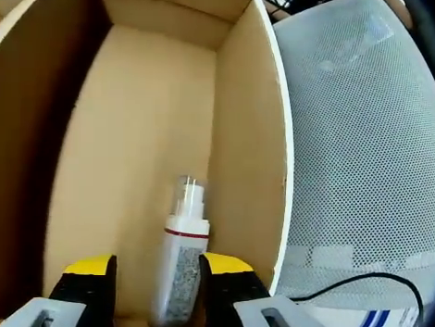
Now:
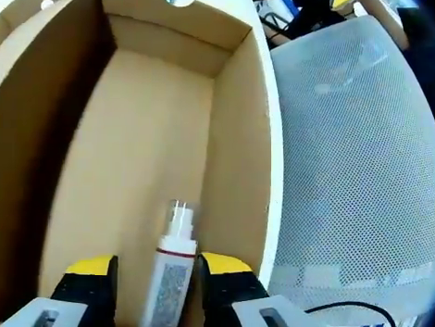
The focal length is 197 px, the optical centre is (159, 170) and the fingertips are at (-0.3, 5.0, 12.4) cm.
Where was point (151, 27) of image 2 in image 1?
[146, 1]
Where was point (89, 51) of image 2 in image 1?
[82, 30]
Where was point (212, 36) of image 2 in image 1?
[211, 7]
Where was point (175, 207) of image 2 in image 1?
[185, 184]
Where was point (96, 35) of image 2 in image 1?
[89, 13]
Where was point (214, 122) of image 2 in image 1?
[219, 95]
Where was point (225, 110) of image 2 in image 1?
[230, 83]
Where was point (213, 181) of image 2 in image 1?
[221, 155]
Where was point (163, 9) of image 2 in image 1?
out of view
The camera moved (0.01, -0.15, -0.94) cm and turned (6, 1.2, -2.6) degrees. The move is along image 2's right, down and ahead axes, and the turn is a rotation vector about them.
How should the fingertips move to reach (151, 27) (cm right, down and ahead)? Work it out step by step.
Same point in image 1: (146, 1)
Lens distortion: too large to triangulate
Estimated depth ≈ 15.9 cm
Right of the camera ≈ -0.8 cm
Down from the camera ≈ -14.3 cm
Offset = (right, down, depth) - fingertips = (-0.8, -14.3, 15.9) - (-0.3, 5.0, 12.4) = (-0.5, -19.3, 3.5) cm
Would the fingertips close on that exact spot? no
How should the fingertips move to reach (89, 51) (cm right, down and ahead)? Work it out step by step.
Same point in image 1: (82, 30)
Lens distortion: too large to triangulate
Estimated depth ≈ 16.3 cm
Right of the camera ≈ -7.1 cm
Down from the camera ≈ -12.0 cm
Offset = (right, down, depth) - fingertips = (-7.1, -12.0, 16.3) - (-0.3, 5.0, 12.4) = (-6.8, -17.0, 3.9) cm
Would the fingertips close on that exact spot? no
